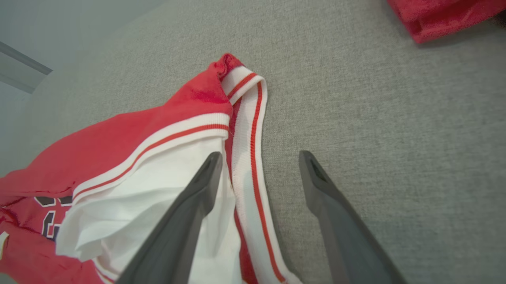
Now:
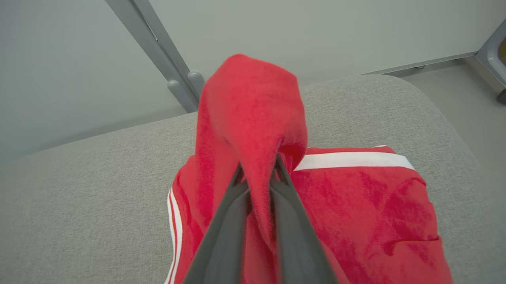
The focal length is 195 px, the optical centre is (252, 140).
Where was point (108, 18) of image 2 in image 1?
out of view
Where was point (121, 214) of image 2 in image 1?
[214, 12]
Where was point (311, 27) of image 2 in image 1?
out of view
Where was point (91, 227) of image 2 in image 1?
[185, 30]
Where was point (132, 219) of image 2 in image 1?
[226, 11]
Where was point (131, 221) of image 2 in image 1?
[224, 13]
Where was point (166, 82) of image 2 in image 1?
out of view
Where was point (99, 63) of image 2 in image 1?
out of view
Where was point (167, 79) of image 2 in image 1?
out of view
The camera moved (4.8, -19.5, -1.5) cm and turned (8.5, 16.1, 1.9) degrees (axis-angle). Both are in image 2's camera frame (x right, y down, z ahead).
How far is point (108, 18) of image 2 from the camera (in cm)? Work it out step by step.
Same point in image 1: out of view, so can't triangulate
Depth by eye: about 36.0 cm
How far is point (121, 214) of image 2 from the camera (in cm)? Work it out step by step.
Same point in image 1: (214, 12)
Lens distortion: small
With the camera's turn undone = (214, 12) rotated by (-8.5, -16.1, -1.9) degrees = (154, 42)
Parallax in y = 42 - 214 = -172 px
Pixels from centre = 42 - 140 = -98 px
Depth = (focal length * move down - pixels from centre * move ahead) / parallax = (195 * (-19.5) - (-98) * (-1.5)) / (-172) = (-3802.5 - 147) / (-172) = -3949.5 / (-172) = 23.0 cm
